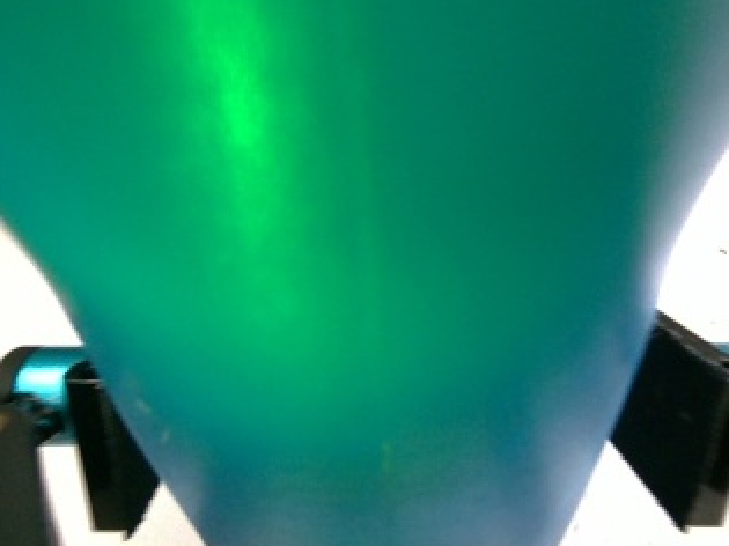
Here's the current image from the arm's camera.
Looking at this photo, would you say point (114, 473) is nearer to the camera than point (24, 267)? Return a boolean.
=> True
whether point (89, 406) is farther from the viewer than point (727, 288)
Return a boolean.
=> False
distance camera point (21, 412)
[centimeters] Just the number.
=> 6.0
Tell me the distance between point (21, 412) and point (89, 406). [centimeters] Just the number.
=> 1.1
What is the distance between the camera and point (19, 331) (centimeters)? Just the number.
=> 19.5
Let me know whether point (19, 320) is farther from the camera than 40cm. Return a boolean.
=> False
